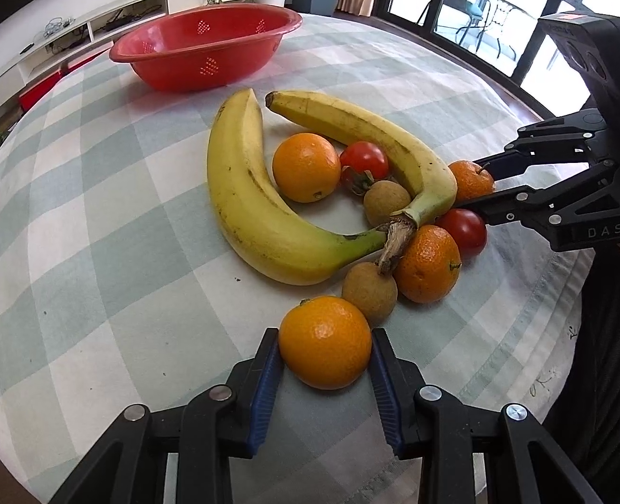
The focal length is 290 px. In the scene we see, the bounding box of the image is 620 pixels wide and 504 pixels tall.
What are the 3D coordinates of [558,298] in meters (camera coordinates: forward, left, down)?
(0.148, -0.172, 0.030)

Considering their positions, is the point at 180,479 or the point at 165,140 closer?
the point at 180,479

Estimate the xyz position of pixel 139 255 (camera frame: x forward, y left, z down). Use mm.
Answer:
(148, 98, 1)

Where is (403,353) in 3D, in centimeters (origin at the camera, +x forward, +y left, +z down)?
(13.1, -4.5, 4.9)

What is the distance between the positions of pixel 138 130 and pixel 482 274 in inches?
11.21

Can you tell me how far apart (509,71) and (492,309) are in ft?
8.001

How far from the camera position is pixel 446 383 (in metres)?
0.124

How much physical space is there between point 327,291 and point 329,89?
0.679 ft

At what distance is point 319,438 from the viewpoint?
4.29 inches

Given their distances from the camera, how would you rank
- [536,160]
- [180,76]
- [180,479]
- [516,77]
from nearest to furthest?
[180,479] < [536,160] < [180,76] < [516,77]

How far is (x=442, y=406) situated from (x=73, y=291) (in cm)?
19.0

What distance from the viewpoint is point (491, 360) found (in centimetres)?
12.9

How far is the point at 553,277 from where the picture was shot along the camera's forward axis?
0.157m

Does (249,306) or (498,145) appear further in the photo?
(498,145)

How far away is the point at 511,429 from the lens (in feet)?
0.170

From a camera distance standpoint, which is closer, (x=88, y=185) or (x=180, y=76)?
(x=88, y=185)

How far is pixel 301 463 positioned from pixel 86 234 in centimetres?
18.3

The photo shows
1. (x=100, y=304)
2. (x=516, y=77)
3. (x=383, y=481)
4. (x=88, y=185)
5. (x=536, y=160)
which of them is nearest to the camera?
(x=383, y=481)

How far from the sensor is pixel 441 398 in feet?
0.225

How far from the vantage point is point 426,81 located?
0.296 meters

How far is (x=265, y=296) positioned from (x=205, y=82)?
0.209 m

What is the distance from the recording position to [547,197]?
11.4cm

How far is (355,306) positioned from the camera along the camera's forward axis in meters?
0.117
